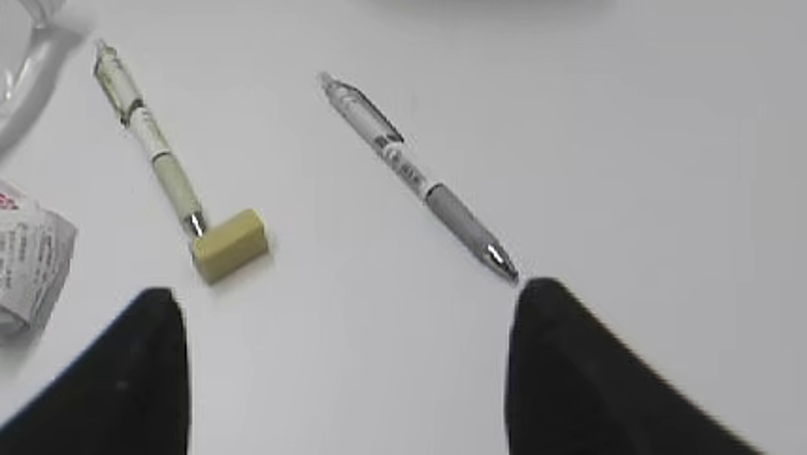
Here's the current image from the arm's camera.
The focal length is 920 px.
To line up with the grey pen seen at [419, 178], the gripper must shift right.
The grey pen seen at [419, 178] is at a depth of 16.5 inches.
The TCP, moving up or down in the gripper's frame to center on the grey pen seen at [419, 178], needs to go 4.2 inches down.
